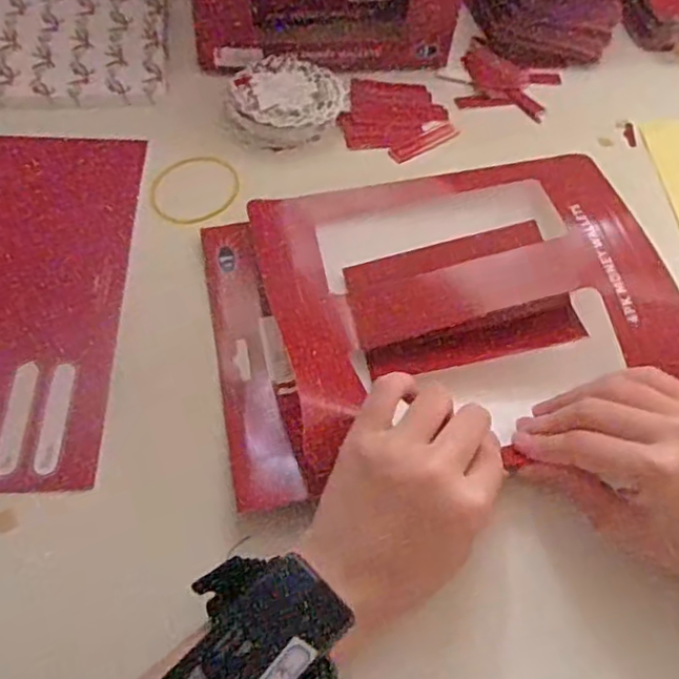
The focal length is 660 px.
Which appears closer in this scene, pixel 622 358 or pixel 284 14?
pixel 622 358

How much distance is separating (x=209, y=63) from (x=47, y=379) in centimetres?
28.7

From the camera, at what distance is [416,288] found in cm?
40.7

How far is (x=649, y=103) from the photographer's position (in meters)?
0.55

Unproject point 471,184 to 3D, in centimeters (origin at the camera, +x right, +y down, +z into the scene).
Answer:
(8.8, -10.3, 44.4)

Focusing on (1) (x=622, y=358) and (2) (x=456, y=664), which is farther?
(1) (x=622, y=358)

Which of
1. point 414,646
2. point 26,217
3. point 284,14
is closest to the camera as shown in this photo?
point 414,646

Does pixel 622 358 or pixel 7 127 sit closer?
pixel 622 358

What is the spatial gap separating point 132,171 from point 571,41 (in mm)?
379

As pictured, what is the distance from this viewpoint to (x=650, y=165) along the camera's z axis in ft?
1.64

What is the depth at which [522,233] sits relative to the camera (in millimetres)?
413

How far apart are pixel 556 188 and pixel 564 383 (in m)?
0.14

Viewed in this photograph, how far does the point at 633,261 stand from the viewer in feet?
1.22

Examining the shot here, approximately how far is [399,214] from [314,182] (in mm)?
74

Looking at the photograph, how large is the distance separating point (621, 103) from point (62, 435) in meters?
0.49

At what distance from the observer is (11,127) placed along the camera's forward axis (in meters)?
0.47

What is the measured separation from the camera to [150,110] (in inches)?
19.39

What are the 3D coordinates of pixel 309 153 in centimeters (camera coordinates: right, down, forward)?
(-2.1, -13.4, 48.5)

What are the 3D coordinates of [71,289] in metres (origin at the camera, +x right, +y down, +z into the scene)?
(-0.157, -0.029, 0.397)

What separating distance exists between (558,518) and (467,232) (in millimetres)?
189

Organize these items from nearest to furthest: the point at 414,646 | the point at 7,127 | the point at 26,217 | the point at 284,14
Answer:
the point at 414,646, the point at 26,217, the point at 7,127, the point at 284,14

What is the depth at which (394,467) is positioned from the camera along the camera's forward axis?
28.5 centimetres

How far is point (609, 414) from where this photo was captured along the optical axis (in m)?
0.30
